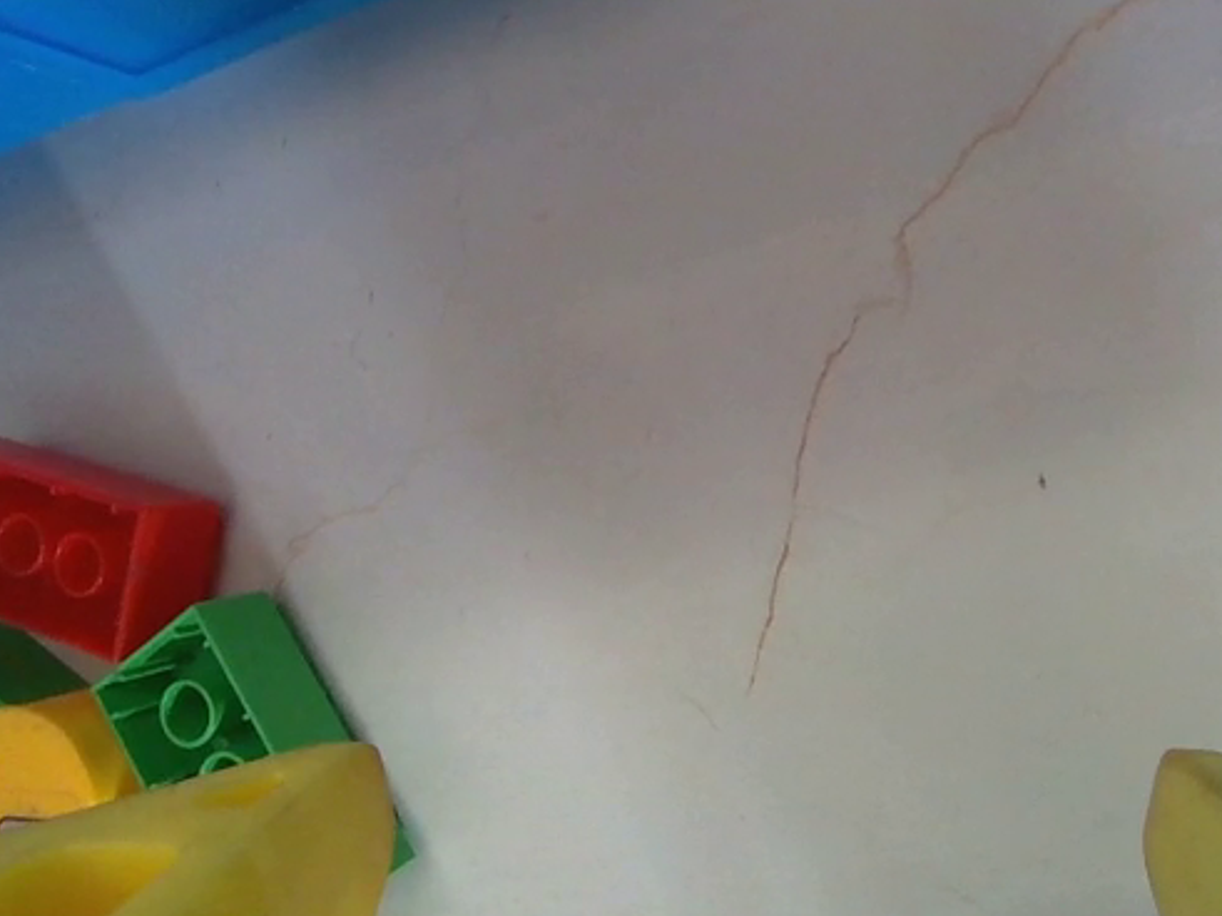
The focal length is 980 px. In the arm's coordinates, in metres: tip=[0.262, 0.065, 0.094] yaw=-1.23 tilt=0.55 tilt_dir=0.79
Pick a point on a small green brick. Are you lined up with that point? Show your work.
Small green brick: pixel (11, 668)
Where the gripper would land: (887, 644)
Gap right in the image: about -0.190 m
Gap up in the image: about -0.013 m
Image right, in the arm's axes = (cos(yaw), sin(yaw)) = (cos(-1.23), sin(-1.23)) = (0.334, -0.942)
Image up, in the arm's axes = (-sin(yaw), cos(yaw)) = (0.942, 0.334)
Move = gap right * image right + gap up * image up = -0.190 * (0.334, -0.942) + (-0.013) * (0.942, 0.334) = (-0.076, 0.175) m
Goal = tip + move = (0.262, 0.065) + (-0.076, 0.175) = (0.186, 0.240) m
Distance to move = sqrt((-0.076)^2 + 0.175^2) = 0.191 m
Lined up (within 0.02 m)? 0.191 >= 0.02, so no
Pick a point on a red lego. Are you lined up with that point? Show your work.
Red lego: pixel (90, 556)
Where the gripper would land: (887, 644)
Gap right in the image: about -0.157 m
Gap up in the image: about 0.013 m
Image right, in the arm's axes = (cos(yaw), sin(yaw)) = (cos(-1.23), sin(-1.23)) = (0.334, -0.942)
Image up, in the arm's axes = (-sin(yaw), cos(yaw)) = (0.942, 0.334)
Move = gap right * image right + gap up * image up = -0.157 * (0.334, -0.942) + 0.013 * (0.942, 0.334) = (-0.040, 0.152) m
Goal = tip + move = (0.262, 0.065) + (-0.040, 0.152) = (0.222, 0.217) m
Distance to move = sqrt((-0.040)^2 + 0.152^2) = 0.157 m
Lined up (within 0.02 m)? 0.157 >= 0.02, so no
